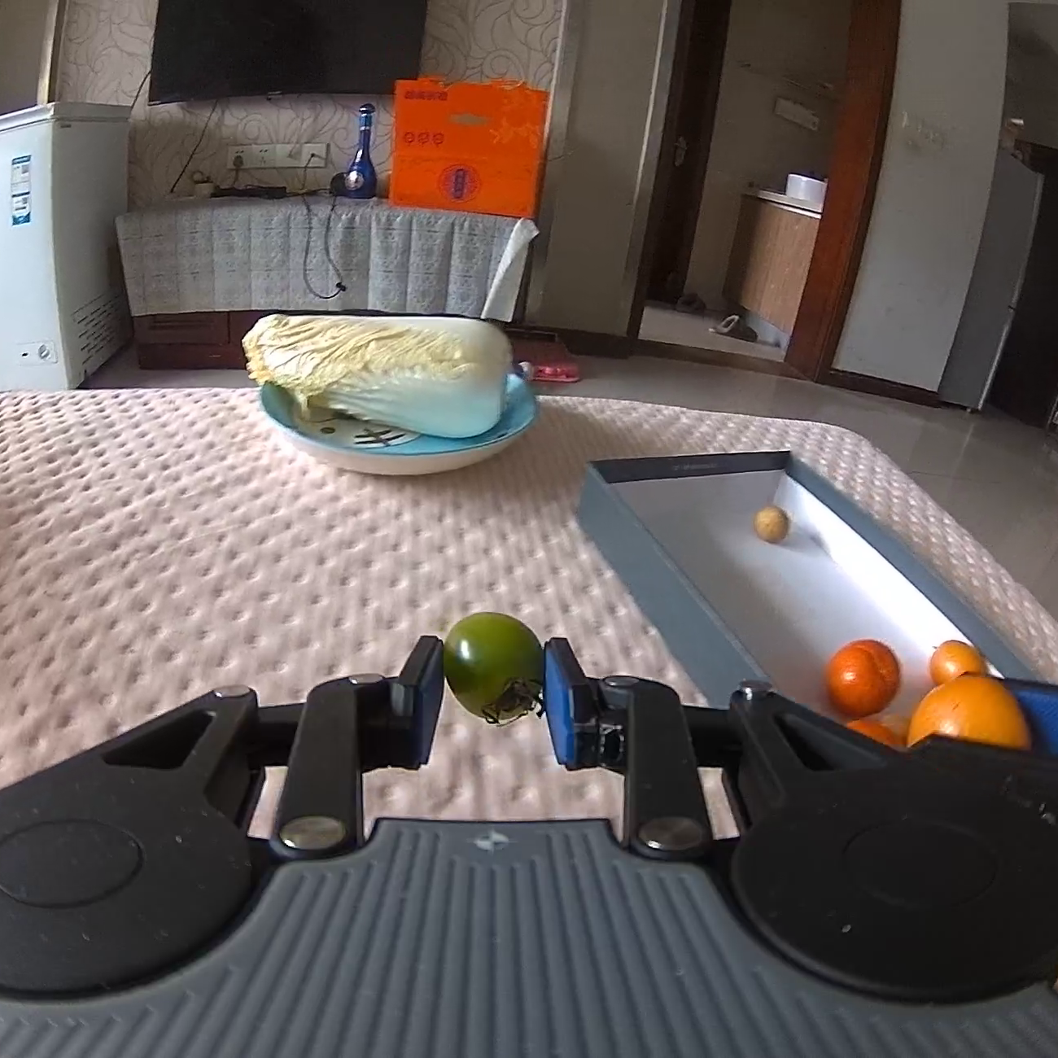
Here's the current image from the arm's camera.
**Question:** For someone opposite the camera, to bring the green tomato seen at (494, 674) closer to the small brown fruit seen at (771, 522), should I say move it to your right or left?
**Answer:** left

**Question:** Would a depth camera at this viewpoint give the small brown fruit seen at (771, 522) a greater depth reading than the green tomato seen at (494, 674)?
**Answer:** yes

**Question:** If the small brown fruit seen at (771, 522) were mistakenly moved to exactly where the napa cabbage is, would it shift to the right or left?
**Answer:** left

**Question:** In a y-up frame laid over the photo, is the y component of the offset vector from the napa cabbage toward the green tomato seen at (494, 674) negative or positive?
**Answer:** negative

